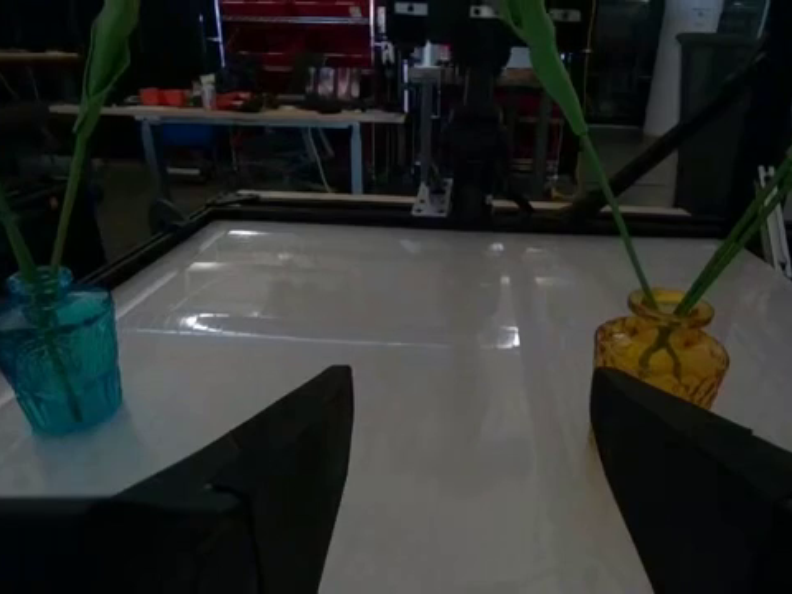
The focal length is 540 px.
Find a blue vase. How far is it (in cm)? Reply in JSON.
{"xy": [51, 324], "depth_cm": 31.1}
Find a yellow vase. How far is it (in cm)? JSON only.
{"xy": [655, 345], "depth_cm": 28.7}
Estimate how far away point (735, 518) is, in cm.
6.6
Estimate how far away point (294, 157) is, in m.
3.929
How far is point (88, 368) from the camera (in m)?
0.333
